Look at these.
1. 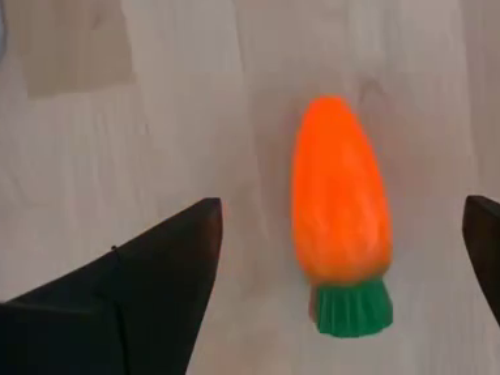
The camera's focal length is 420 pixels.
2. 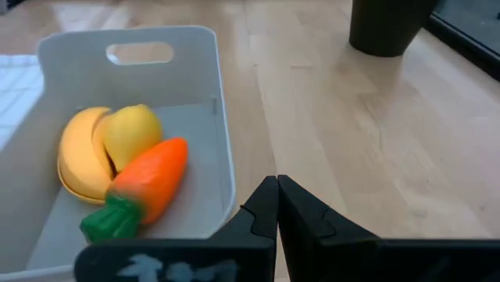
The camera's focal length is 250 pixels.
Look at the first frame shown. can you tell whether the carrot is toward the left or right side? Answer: right
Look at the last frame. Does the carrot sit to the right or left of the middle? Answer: left
